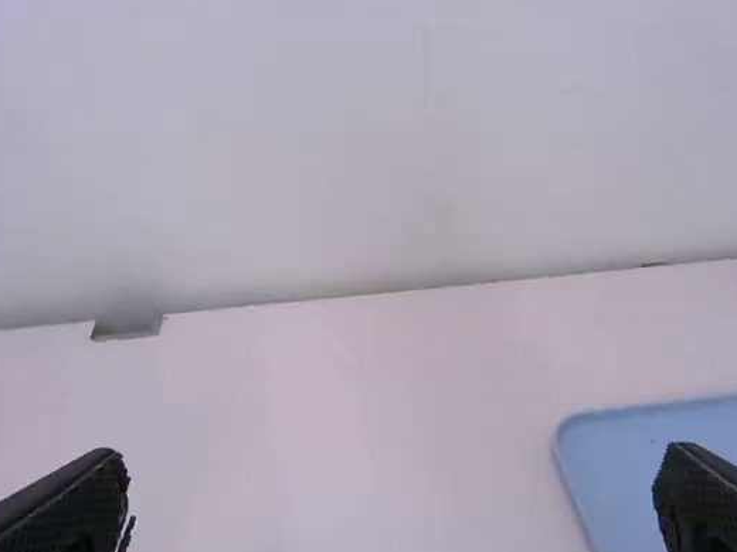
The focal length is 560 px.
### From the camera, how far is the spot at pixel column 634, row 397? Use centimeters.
47.7 centimeters.

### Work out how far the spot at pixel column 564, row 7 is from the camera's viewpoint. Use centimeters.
About 45.6 centimeters.

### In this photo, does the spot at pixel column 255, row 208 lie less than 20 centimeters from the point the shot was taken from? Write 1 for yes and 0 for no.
0

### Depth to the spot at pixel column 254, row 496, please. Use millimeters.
414 millimeters, roughly.

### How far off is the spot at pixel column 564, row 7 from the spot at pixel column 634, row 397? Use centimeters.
Around 34.0 centimeters.

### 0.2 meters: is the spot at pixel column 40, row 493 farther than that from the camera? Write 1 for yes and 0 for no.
0

